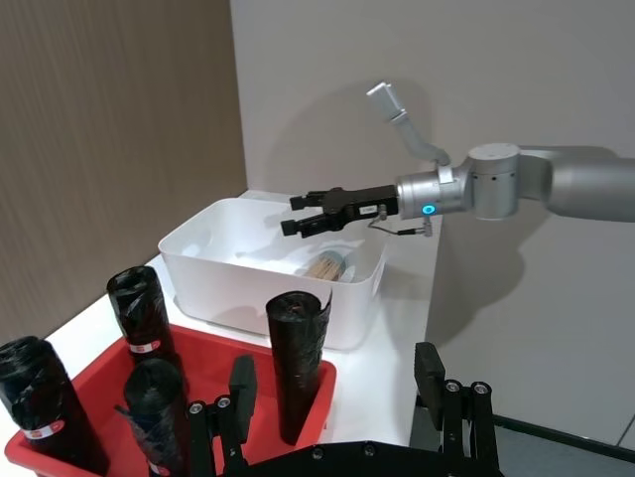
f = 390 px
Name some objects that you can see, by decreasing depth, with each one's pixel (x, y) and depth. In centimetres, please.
white plastic bin: [225, 262]; 68.5 cm
red plastic tray: [207, 359]; 44.3 cm
black plastic bag roll: [135, 294]; 35.6 cm
black plastic bag roll: [297, 320]; 31.4 cm
black plastic bag roll: [37, 392]; 28.6 cm
black plastic bag roll: [155, 397]; 24.8 cm

